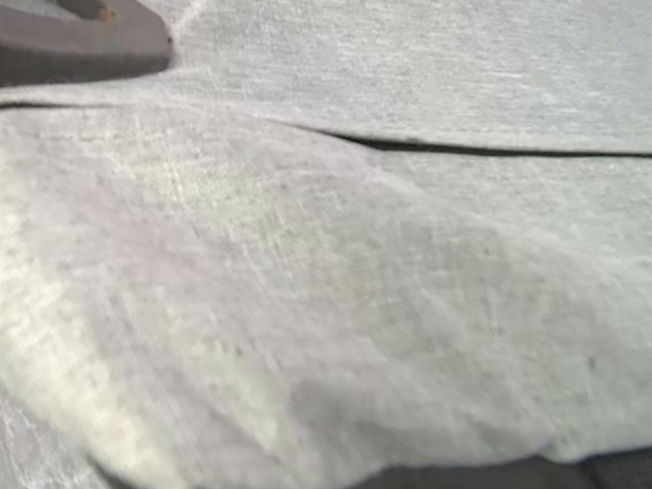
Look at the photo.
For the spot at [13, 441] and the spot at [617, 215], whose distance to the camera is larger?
The spot at [13, 441] is the more distant one.
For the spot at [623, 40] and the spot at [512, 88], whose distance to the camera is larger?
The spot at [623, 40] is the more distant one.
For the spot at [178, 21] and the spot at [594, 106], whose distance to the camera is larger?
The spot at [594, 106] is the more distant one.
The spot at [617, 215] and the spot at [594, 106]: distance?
Looks like 4.1 cm.
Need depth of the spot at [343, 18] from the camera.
Estimated at 15.2 cm.
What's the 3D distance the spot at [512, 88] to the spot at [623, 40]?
About 6.3 cm.
